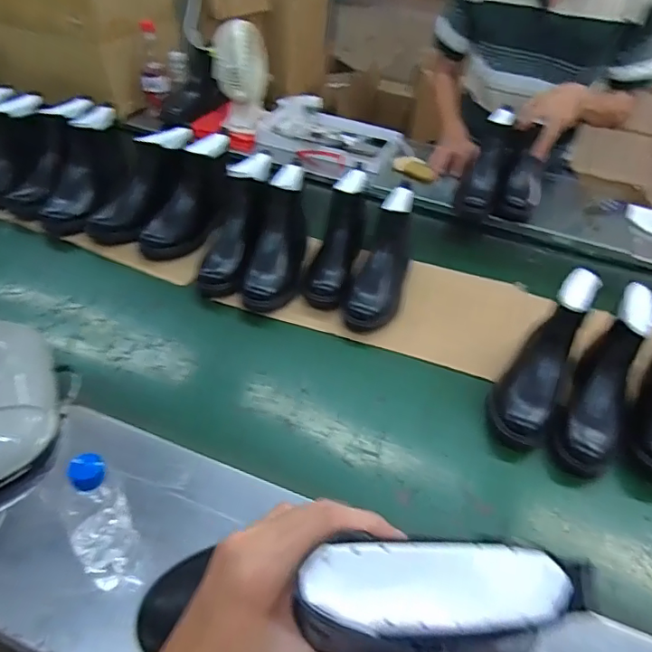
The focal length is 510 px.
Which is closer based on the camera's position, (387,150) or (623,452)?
(623,452)

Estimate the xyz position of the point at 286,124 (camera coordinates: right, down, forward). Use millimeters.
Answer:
(-96, -491, 1239)

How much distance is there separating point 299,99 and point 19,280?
0.793m

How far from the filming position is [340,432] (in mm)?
688

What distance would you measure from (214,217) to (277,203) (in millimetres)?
122

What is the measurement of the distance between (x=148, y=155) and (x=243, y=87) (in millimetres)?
327

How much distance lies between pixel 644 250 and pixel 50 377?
1.094 meters

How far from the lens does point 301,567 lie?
216 millimetres

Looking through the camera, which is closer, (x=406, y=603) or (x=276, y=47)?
(x=406, y=603)

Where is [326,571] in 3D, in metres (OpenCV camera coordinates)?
(0.000, 0.102, 0.217)

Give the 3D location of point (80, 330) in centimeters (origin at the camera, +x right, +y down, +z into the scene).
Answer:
(-37.6, 0.6, 79.1)

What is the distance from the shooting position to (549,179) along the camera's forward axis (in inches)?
51.67

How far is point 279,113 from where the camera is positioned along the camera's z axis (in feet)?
4.175

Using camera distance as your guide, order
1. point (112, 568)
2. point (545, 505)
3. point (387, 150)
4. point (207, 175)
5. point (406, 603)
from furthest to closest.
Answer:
point (387, 150) → point (207, 175) → point (545, 505) → point (112, 568) → point (406, 603)

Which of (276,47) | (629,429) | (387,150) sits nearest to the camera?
(629,429)

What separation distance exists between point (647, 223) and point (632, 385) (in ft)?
1.799

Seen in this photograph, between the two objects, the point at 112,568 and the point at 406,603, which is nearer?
the point at 406,603

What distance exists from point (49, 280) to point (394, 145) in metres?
0.803

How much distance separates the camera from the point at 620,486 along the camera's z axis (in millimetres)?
681

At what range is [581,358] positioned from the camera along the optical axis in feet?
2.364

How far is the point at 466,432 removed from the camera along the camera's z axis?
71.3 cm

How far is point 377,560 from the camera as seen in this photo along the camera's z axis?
0.217 metres

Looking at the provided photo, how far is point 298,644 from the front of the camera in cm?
24.5
